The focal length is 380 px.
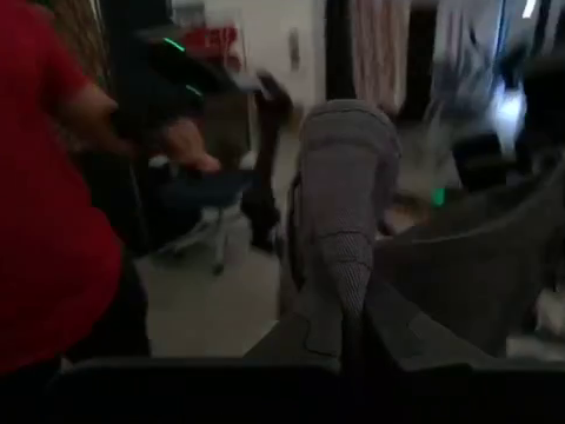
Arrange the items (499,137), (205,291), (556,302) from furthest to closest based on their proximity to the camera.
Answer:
1. (205,291)
2. (556,302)
3. (499,137)

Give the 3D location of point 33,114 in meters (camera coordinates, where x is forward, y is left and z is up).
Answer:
(0.577, 0.366, 0.143)

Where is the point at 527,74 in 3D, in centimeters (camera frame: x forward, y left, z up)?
(30.4, -20.3, 11.3)

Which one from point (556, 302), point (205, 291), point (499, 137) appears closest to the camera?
point (499, 137)

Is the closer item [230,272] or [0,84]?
[0,84]

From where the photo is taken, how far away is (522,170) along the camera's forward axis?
32.5cm

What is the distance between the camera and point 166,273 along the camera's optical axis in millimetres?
2486

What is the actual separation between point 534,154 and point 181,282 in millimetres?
2284

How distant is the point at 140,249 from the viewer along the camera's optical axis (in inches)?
103.15

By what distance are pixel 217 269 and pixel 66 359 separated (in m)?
1.714

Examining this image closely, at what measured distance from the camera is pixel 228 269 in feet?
8.125

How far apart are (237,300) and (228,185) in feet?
2.288

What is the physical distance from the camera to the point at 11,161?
0.551 m

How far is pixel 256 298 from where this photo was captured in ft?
7.117

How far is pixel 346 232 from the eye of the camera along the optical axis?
0.104m

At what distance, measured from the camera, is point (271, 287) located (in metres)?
2.248

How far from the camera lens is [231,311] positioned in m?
2.082

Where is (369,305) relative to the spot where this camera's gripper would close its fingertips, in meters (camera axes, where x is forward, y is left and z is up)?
(-0.030, -0.002, 0.000)

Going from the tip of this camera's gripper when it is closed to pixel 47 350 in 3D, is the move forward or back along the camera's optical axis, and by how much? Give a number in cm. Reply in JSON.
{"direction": "forward", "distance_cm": 54.3}

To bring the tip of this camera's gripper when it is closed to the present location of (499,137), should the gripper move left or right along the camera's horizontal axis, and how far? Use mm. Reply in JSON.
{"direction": "right", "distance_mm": 183}

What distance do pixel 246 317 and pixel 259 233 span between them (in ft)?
3.795

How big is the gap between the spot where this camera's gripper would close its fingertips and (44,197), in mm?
620

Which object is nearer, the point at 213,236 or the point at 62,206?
the point at 62,206

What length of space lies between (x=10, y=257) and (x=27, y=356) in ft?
0.602

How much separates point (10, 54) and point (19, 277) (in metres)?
0.318

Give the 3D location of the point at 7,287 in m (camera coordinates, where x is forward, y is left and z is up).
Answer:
(0.583, 0.409, -0.113)
